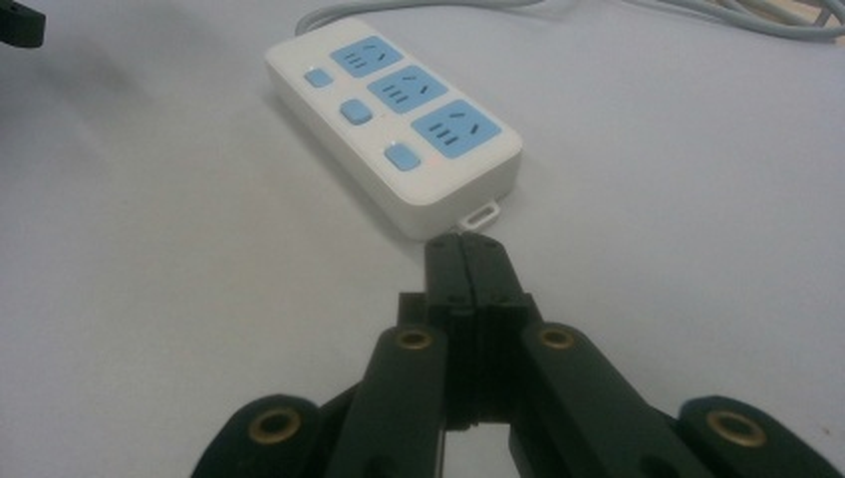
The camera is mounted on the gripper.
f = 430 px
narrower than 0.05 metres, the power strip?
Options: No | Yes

No

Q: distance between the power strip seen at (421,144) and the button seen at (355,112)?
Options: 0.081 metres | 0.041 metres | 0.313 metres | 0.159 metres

0.041 metres

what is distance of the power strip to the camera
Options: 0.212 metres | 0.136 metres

0.212 metres

